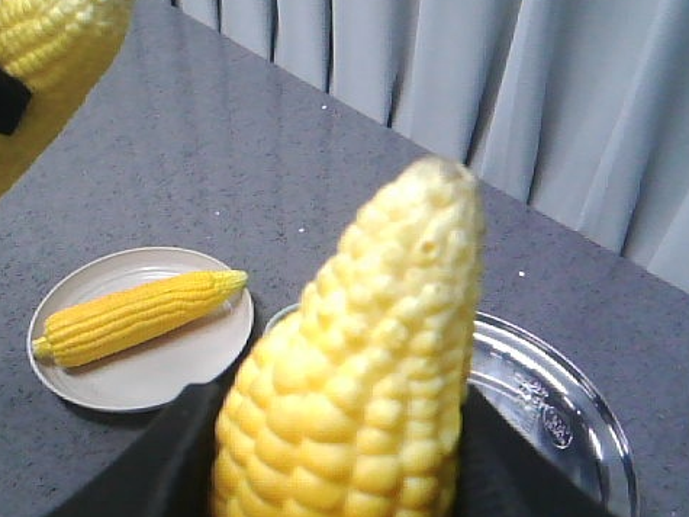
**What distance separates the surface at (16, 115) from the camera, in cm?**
26.5 cm from the camera.

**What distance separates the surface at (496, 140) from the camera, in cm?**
81.4 cm from the camera.

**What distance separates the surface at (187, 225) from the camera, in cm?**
78.0 cm from the camera.

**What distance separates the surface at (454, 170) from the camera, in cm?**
10.6 cm from the camera.

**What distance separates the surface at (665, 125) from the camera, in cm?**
67.4 cm from the camera.

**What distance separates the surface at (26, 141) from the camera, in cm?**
28.0 cm from the camera.

